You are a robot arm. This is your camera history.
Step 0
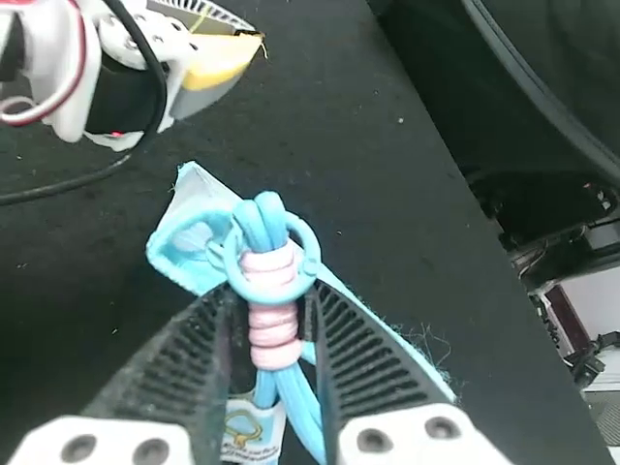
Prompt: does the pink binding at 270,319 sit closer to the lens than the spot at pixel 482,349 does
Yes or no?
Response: Yes

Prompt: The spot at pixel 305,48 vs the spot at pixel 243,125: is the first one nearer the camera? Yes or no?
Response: No

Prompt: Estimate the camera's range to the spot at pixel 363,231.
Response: 412 mm

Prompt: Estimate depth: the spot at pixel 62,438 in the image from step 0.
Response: 73 mm

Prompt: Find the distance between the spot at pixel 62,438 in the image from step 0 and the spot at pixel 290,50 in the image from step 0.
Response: 445 mm

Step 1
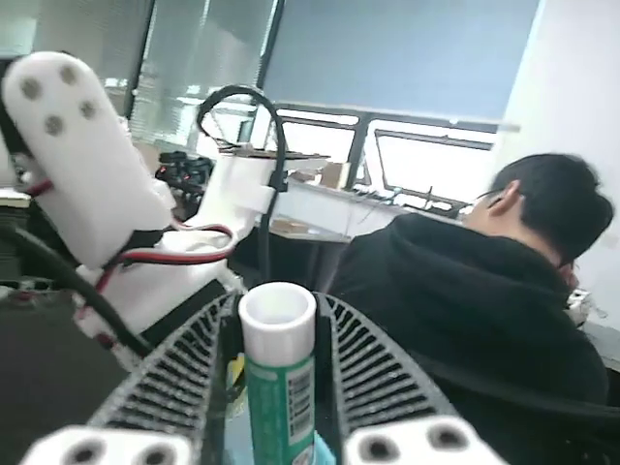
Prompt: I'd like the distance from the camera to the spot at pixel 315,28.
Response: 3338 mm

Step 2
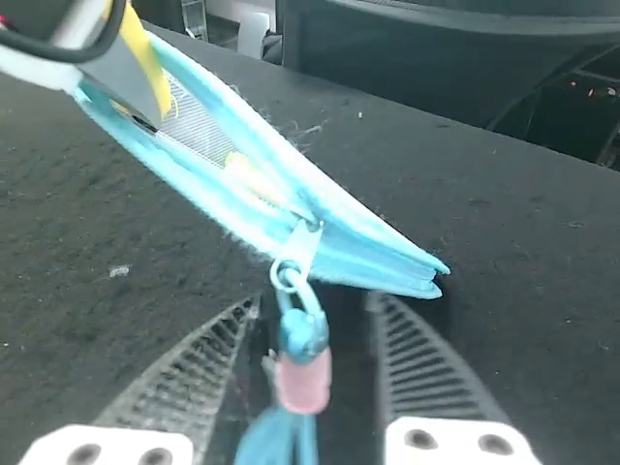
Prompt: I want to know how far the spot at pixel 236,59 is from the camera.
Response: 516 mm

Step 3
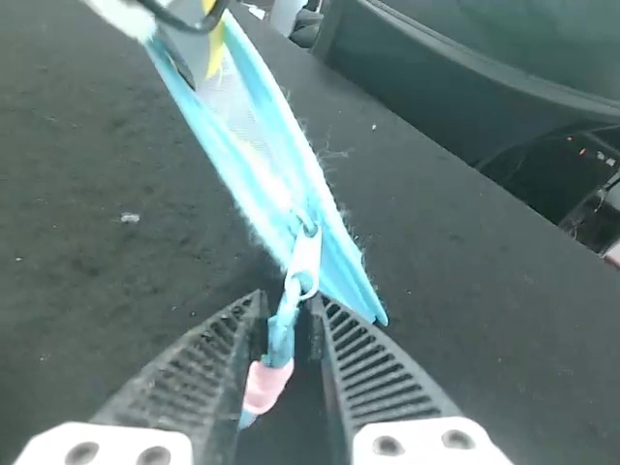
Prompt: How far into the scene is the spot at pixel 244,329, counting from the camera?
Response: 117 mm

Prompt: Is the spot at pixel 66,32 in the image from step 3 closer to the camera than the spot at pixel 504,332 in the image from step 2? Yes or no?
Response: No

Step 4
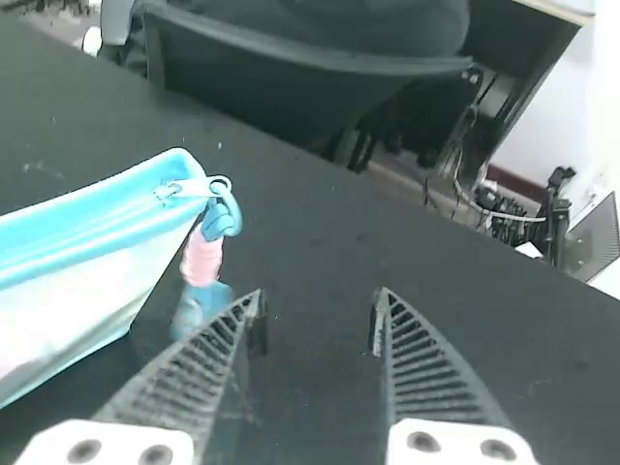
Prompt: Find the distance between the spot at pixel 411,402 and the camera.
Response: 88 mm

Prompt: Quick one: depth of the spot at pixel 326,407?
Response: 328 mm

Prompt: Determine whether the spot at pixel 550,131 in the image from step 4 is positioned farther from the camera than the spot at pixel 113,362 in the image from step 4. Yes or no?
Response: Yes

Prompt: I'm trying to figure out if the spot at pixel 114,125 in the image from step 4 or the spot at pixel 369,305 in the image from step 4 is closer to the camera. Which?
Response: The spot at pixel 369,305 in the image from step 4

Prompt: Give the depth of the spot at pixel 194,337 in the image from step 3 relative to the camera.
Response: 109 mm

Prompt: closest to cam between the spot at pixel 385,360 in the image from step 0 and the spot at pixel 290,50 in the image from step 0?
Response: The spot at pixel 385,360 in the image from step 0

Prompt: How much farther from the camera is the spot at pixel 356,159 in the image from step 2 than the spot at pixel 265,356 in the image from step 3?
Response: 249 mm

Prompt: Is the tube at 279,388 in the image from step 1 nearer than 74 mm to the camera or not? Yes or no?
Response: No

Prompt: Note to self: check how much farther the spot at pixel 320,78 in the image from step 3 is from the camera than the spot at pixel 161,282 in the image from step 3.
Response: 227 mm

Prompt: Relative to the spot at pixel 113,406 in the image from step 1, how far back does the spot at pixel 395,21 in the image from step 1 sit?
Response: 2888 mm

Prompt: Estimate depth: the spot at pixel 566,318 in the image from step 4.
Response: 418 mm

